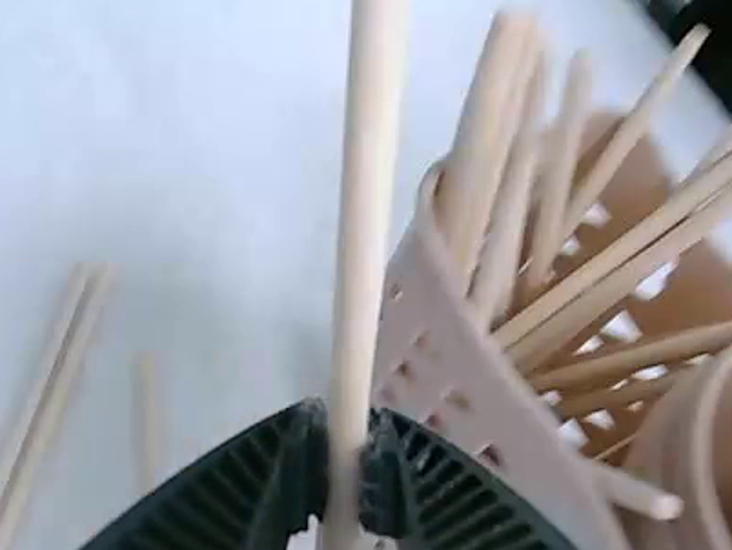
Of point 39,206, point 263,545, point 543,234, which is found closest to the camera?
point 263,545

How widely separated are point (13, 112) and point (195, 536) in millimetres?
300

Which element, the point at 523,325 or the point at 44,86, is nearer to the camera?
the point at 523,325

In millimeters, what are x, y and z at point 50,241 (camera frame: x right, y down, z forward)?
(-125, -13, 329)

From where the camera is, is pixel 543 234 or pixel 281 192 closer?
pixel 543 234

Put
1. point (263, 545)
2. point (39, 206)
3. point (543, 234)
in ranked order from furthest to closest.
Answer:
point (39, 206) > point (543, 234) > point (263, 545)

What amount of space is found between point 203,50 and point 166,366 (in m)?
0.164

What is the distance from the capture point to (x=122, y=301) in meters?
0.326

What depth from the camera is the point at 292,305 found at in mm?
349

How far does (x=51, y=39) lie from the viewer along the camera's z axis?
1.224ft

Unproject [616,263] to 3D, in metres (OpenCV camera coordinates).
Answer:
(0.068, -0.003, 0.221)

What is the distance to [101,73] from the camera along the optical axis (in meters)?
0.373

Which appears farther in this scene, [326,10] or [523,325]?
[326,10]

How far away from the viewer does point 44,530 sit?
27.9 cm

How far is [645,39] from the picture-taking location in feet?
1.695

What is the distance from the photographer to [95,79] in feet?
1.216

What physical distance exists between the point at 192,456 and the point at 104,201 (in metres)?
0.114

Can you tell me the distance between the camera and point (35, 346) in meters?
0.307

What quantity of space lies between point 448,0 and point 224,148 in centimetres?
17.7

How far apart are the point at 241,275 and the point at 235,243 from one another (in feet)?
0.052

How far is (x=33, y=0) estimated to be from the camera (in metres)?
0.379

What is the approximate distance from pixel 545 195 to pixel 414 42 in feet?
0.803

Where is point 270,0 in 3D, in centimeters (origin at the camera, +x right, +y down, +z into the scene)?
(-4.9, -14.1, 42.7)
